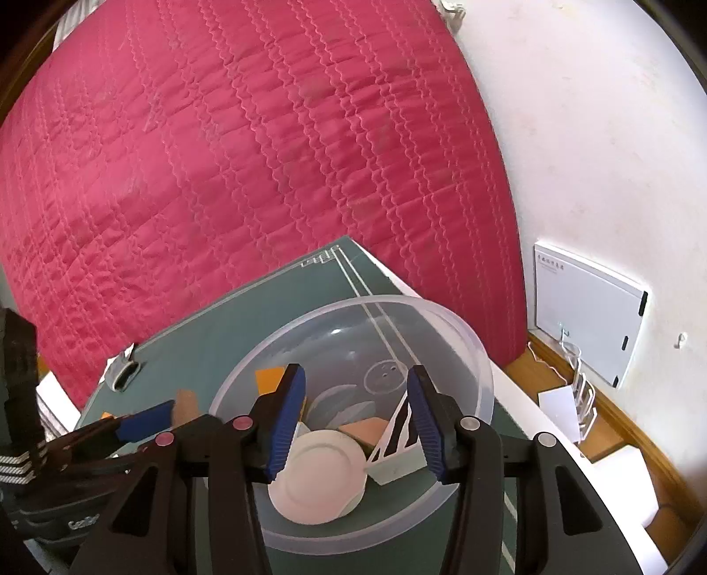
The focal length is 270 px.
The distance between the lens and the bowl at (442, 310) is 208 mm.
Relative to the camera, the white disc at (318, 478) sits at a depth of 137 mm.
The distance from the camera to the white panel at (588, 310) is 536 mm.
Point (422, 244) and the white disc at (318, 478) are 595 mm apart.
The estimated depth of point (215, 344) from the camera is 392 mm.
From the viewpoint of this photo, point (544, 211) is 587 mm away.
